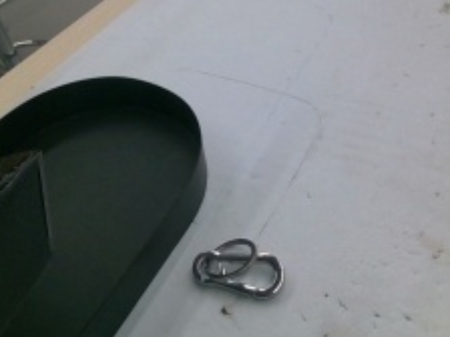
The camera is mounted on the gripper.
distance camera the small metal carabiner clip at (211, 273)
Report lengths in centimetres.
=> 23.1
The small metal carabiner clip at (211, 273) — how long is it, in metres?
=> 0.047
